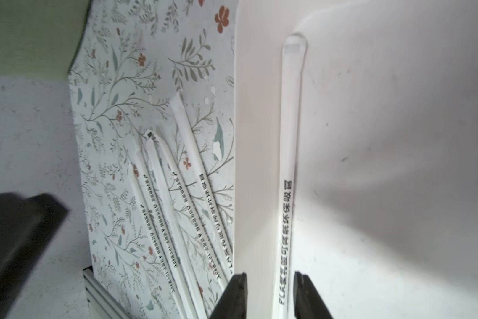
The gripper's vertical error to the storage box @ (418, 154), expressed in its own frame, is 51 mm up.
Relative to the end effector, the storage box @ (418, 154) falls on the right.
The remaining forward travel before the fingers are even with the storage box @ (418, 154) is 33 mm.
